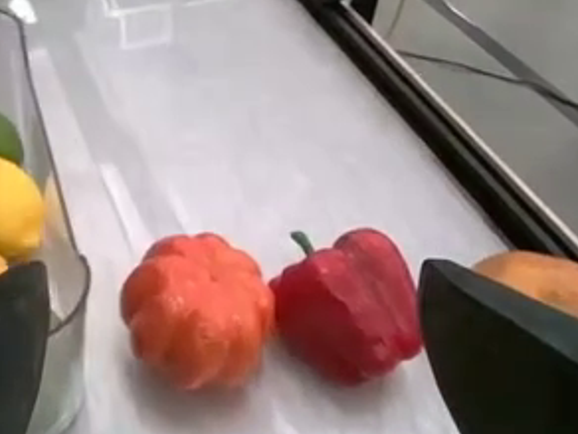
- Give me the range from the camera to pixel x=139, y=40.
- about 22.3 inches
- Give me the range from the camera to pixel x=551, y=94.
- about 95.2 inches
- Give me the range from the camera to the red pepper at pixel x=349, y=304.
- about 13.1 inches
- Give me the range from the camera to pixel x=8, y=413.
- about 3.3 inches
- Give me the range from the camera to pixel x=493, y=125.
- about 87.8 inches
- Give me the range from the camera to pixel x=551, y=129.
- about 88.9 inches
